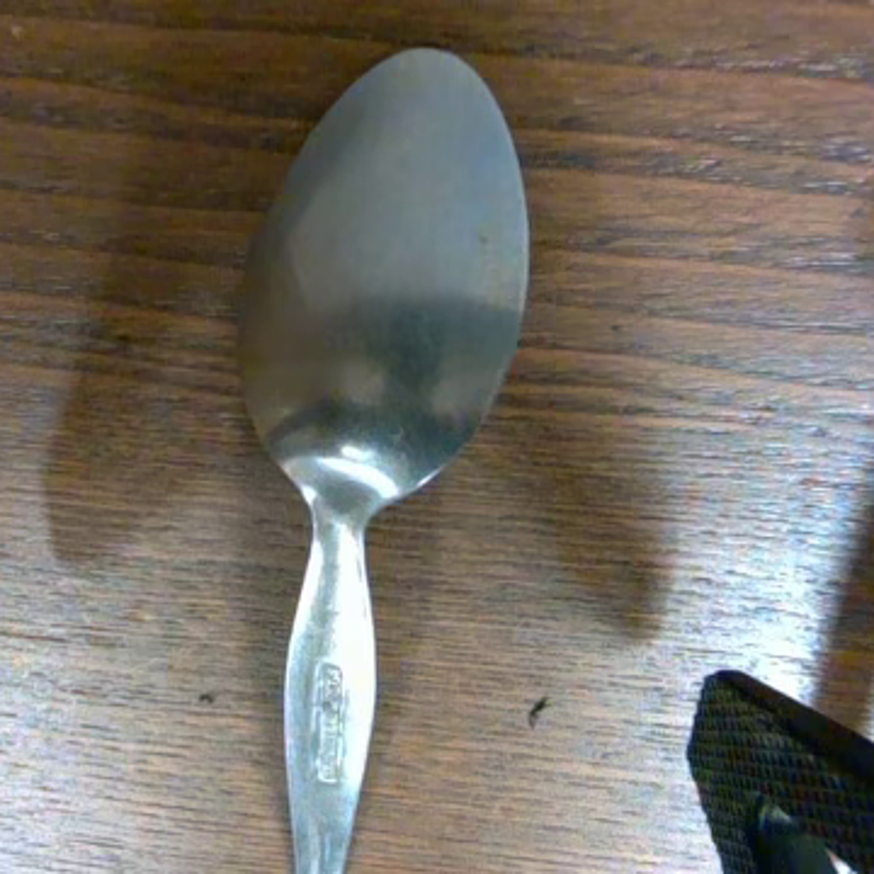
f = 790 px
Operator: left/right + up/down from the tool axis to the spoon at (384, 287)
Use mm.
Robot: 7 mm right, 52 mm up
